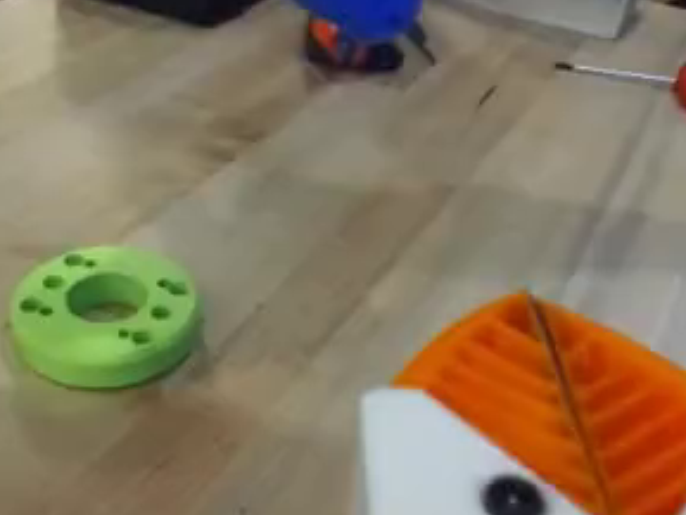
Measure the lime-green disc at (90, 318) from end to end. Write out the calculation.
Physical size ≈ 8.6 cm
Opposite edges: (10, 318), (200, 318)
Size in pixels = 200 - 10 = 190 px
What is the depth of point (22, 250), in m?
0.471
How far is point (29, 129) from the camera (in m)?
0.577
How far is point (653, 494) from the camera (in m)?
0.128
